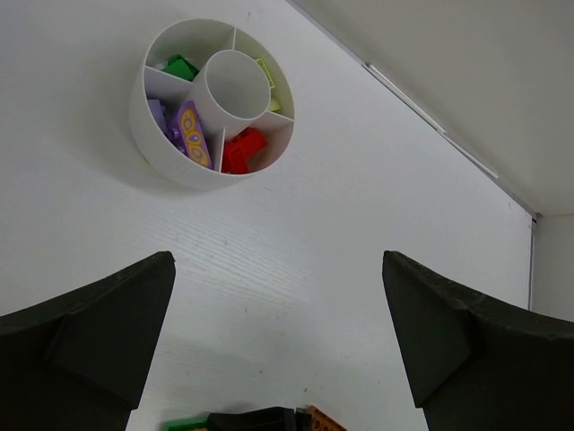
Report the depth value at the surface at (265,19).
I'd say 47.3 cm.
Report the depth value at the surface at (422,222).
I'd say 60.3 cm.
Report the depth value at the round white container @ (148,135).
I'd say 29.8 cm.
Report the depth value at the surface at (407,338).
I'd say 11.9 cm.
